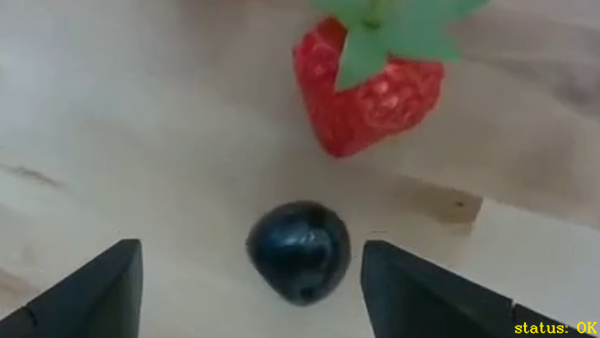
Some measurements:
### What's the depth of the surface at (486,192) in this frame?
The surface at (486,192) is at a depth of 135 millimetres.

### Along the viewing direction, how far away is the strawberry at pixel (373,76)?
The distance between the lens and the strawberry at pixel (373,76) is 103 millimetres.

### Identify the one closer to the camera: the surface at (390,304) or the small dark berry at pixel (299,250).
Comparing the surface at (390,304) and the small dark berry at pixel (299,250), the smaller distance from the camera belongs to the surface at (390,304).

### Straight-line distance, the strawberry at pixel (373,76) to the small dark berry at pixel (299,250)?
The segment joining the strawberry at pixel (373,76) and the small dark berry at pixel (299,250) has a length of 46 millimetres.

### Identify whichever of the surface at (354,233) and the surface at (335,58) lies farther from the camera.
From the camera's viewpoint, the farther of the surface at (354,233) and the surface at (335,58) is the surface at (354,233).

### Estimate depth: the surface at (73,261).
The depth at the surface at (73,261) is 153 millimetres.

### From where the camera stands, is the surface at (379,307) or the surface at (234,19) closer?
Of the surface at (379,307) and the surface at (234,19), the one in front from the camera's view is the surface at (379,307).

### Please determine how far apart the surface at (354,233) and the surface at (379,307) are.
A straight line from the surface at (354,233) to the surface at (379,307) would be 40 millimetres long.

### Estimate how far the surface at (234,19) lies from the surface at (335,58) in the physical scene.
Measured in 3D, the distance from the surface at (335,58) to the surface at (234,19) is 42 millimetres.

